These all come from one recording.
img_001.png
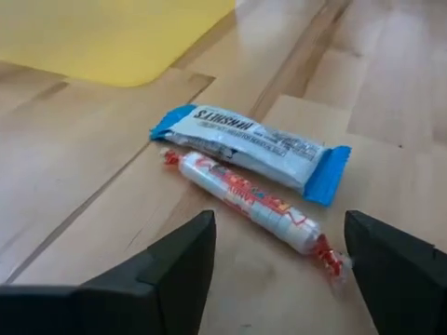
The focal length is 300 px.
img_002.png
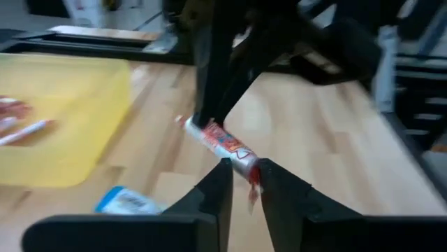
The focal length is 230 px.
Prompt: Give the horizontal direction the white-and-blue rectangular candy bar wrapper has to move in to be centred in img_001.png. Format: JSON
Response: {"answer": "left"}

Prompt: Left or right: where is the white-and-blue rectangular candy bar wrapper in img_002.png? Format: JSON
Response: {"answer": "left"}

